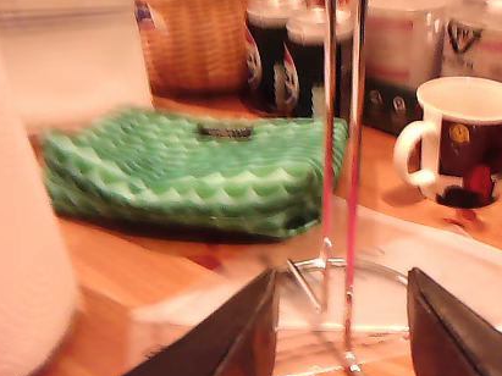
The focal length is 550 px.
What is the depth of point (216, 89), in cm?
60.5
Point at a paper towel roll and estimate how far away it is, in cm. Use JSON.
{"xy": [6, 286], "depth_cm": 25.4}
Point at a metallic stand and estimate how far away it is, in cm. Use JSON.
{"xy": [324, 264], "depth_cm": 35.8}
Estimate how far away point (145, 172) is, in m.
0.40
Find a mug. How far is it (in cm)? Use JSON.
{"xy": [468, 130], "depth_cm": 38.9}
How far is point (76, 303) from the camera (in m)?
0.32
